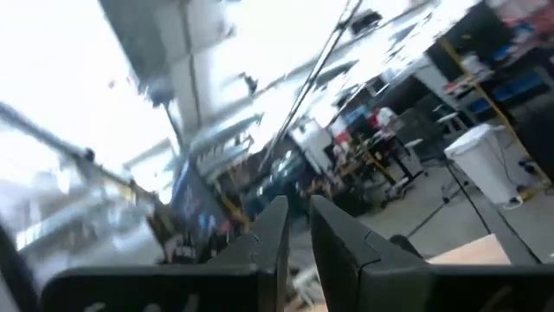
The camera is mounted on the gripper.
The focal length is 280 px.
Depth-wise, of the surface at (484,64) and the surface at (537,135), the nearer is the surface at (537,135).
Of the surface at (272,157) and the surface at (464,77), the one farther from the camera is the surface at (272,157).
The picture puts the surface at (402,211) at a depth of 385 centimetres.
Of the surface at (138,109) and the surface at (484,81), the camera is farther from the surface at (138,109).
